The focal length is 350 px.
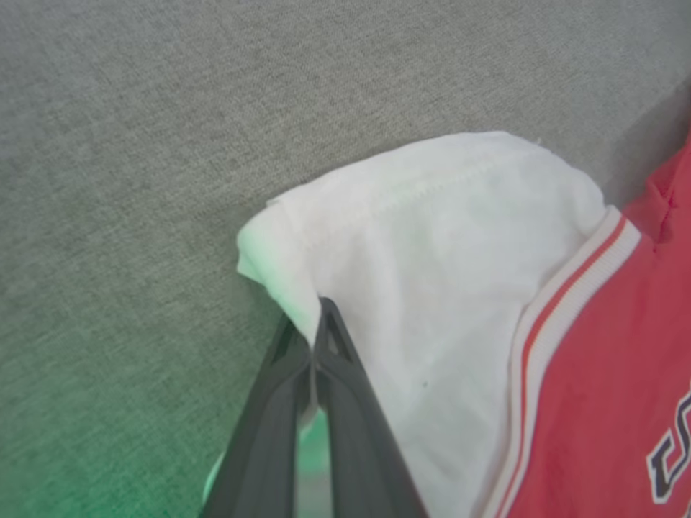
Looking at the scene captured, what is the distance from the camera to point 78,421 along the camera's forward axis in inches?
3.22

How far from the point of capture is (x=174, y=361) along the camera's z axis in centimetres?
9.2

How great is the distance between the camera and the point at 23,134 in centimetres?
8.7

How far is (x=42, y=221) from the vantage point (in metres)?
0.085

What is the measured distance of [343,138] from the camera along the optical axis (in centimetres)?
12.5

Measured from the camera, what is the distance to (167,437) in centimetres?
8.9

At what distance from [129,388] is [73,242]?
0.041 m

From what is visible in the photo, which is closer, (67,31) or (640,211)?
(67,31)

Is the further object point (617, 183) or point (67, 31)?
point (617, 183)

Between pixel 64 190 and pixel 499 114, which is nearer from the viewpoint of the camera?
pixel 64 190

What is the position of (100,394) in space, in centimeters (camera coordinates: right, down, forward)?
(-6.2, 3.4, 8.4)

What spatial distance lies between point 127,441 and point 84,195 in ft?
0.217

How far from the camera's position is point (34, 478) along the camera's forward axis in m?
0.077

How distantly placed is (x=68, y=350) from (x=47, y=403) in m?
0.013

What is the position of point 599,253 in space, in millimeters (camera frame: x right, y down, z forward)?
(108, -3, 156)

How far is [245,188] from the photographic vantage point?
0.352 ft
